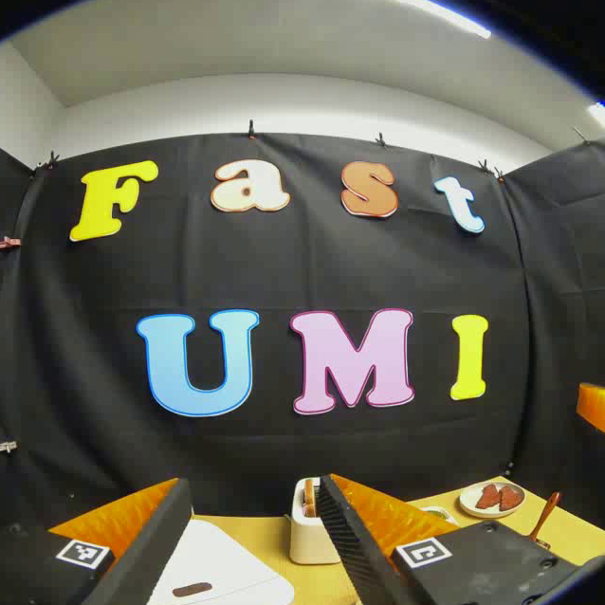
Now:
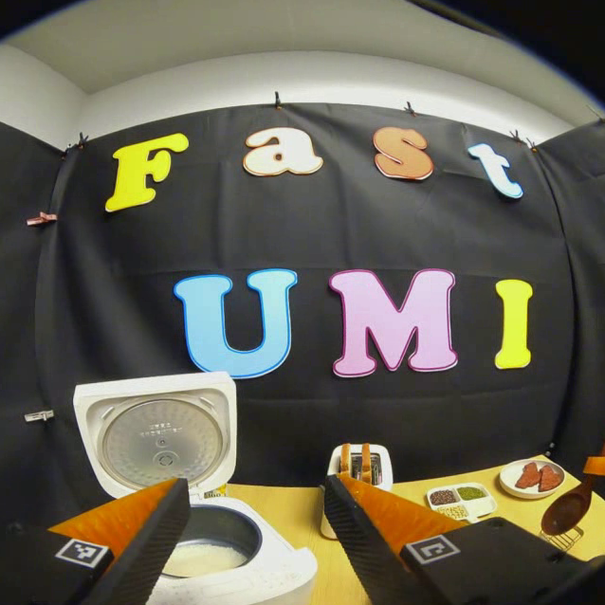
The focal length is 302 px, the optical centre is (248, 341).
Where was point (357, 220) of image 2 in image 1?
[320, 260]
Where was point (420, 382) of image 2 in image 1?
[378, 417]
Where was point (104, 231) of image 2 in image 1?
[68, 262]
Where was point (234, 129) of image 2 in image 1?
[205, 158]
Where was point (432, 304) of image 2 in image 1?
[390, 343]
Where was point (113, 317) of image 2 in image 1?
[75, 351]
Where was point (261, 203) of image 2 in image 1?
[225, 240]
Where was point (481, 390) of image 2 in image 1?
[437, 420]
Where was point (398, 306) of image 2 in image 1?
[357, 346]
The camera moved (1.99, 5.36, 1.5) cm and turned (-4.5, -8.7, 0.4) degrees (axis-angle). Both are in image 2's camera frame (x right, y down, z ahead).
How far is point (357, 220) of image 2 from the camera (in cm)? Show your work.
In image 1: (320, 260)
Lens distortion: too large to triangulate
Estimated depth ≈ 72.7 cm
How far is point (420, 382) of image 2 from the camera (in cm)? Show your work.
In image 1: (378, 417)
Lens distortion: too large to triangulate
Estimated depth ≈ 70.9 cm
